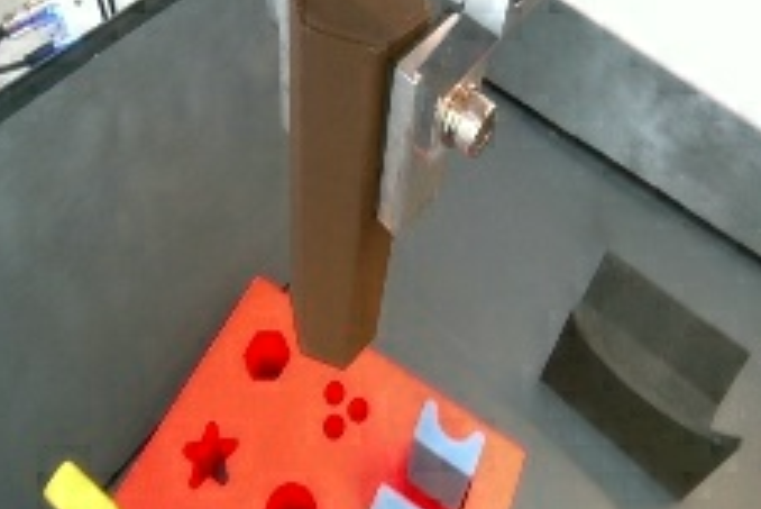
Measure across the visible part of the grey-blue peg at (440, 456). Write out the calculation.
Actual size ≈ 3.9 cm
Edges: (412, 447), (476, 469)
Size in pixels = sqrt((476 - 412)^2 + (469 - 447)^2) = 68 px
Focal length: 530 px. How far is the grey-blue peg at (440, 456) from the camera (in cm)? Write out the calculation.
Depth = focal length * actual size / size in pixels = 530 * 3.9 / 68 = 30.4 cm
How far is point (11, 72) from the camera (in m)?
0.60
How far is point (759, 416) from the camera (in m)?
0.43
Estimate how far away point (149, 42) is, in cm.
42.5
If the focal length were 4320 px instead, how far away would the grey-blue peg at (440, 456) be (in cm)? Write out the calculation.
Depth = focal length * actual size / size in pixels = 4320 * 3.9 / 68 = 247.8 cm
